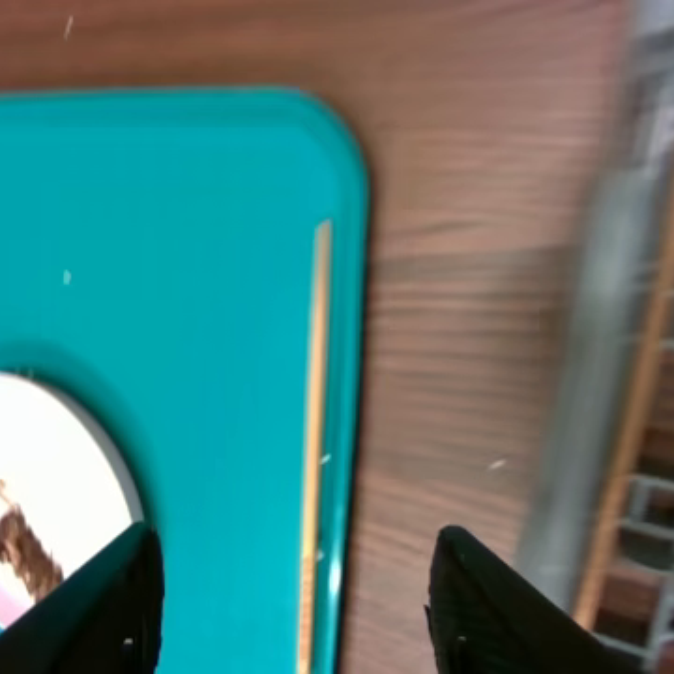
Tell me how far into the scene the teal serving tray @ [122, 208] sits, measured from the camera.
12.9 inches

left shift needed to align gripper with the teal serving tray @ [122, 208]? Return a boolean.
true

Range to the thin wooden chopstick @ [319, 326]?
11.2 inches

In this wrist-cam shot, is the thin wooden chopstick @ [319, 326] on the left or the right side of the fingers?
right

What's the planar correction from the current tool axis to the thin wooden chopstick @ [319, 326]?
right 0.4 inches / down 1.7 inches

